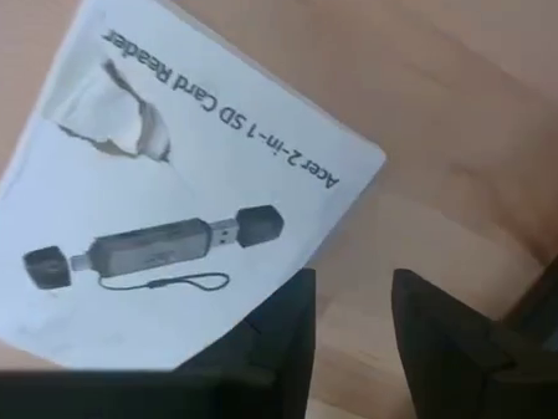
- Say the depth of the white card-reader card @ (162, 203).
[A] 0.13 metres [B] 0.08 metres [C] 0.03 metres [D] 0.05 metres
- [A]
- I'd like the distance from the camera to the point at (400, 306).
[A] 0.07 metres [B] 0.19 metres [C] 0.09 metres [D] 0.13 metres
- [C]
- Quick sanity check: the point at (6, 138) more than 0.2 metres out from the camera?
[A] No [B] Yes
- [A]
- depth from camera for the point at (259, 270)
[A] 0.07 metres [B] 0.21 metres [C] 0.10 metres [D] 0.14 metres
- [D]
- Estimate the real-world distance between the point at (400, 306) and the white card-reader card @ (162, 203).
[A] 0.05 metres [B] 0.08 metres [C] 0.12 metres
- [B]
- Along the viewing direction, how far away is the point at (54, 179)?
[A] 0.03 metres [B] 0.13 metres [C] 0.06 metres
- [B]
- distance from the point at (167, 213) to the point at (6, 138)?
[A] 0.03 metres [B] 0.09 metres [C] 0.05 metres [D] 0.16 metres
- [C]
